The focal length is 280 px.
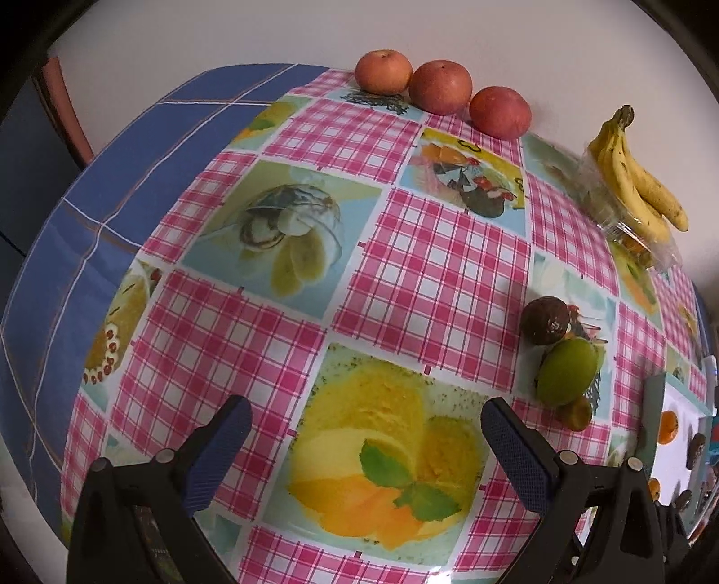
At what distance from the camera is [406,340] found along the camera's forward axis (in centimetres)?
16.3

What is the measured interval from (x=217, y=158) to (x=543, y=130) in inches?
17.27

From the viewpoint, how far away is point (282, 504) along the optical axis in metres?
0.12

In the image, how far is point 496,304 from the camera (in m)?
0.18

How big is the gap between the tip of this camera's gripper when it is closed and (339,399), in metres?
0.03

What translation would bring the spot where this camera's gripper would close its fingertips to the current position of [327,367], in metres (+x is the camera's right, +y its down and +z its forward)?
(-0.020, -0.006, 0.023)

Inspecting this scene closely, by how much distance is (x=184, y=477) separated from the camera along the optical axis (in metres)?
0.05

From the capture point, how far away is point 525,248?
19.5 cm

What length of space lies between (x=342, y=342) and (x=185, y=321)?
104mm

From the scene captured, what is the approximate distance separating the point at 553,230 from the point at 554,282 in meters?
0.06

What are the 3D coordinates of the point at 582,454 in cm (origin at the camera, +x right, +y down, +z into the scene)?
(17.0, 10.8, 14.4)

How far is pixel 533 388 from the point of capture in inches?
6.30

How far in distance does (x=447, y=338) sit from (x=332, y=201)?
0.419ft

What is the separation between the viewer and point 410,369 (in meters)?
0.16

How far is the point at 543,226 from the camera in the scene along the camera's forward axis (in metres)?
0.21

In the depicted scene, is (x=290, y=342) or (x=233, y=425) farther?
(x=290, y=342)

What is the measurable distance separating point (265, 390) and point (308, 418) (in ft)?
0.09

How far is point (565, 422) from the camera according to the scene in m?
0.14

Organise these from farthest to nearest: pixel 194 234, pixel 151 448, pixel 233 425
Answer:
pixel 194 234
pixel 151 448
pixel 233 425

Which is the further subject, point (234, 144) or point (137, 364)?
point (234, 144)

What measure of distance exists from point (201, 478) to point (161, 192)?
253mm

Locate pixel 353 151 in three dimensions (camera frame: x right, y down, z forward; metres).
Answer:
(-0.009, -0.146, 0.214)

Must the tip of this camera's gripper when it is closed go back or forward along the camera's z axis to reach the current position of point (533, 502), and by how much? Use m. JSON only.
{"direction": "back", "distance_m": 0.072}

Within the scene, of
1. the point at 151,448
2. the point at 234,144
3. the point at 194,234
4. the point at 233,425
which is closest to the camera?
the point at 233,425

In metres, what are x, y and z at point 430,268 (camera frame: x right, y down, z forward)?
(0.045, -0.032, 0.182)

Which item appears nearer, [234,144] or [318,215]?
[318,215]

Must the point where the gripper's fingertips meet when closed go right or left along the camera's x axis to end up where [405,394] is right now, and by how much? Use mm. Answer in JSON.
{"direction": "right", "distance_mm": 24}
